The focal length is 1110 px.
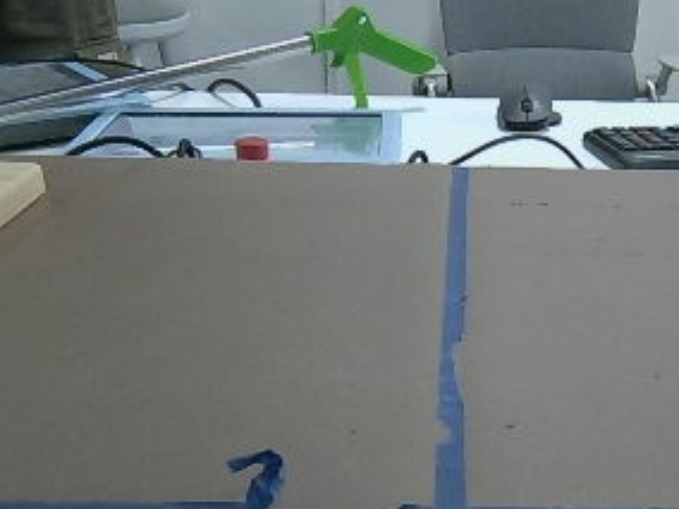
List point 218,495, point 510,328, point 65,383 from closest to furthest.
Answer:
point 218,495 → point 65,383 → point 510,328

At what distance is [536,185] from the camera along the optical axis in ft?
2.194

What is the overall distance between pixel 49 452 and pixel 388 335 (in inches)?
5.79

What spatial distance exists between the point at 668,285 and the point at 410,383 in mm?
160

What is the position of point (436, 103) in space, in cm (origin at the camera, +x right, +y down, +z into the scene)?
(11.7, -18.1, 135.1)

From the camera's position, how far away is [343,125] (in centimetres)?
111.4

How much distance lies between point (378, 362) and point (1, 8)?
55.64 inches

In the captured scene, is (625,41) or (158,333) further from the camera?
(625,41)

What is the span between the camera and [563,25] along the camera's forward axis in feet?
7.800

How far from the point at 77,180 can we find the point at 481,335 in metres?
0.313

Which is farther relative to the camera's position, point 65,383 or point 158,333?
point 158,333

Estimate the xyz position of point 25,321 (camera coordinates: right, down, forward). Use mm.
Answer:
(-130, 29, 483)

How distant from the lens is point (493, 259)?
0.549m

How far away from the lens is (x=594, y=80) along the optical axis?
2346mm

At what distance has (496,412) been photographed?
1.301 ft

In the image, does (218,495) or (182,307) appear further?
(182,307)

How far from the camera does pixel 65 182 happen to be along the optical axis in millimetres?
676

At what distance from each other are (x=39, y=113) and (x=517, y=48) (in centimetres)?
143.4

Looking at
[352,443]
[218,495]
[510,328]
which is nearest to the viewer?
[218,495]

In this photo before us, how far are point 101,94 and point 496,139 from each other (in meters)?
0.394

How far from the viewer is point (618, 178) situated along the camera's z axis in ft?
2.227

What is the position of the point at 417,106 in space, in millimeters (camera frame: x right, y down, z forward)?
(94, -177, 1347)

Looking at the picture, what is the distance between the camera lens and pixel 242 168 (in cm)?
70.4
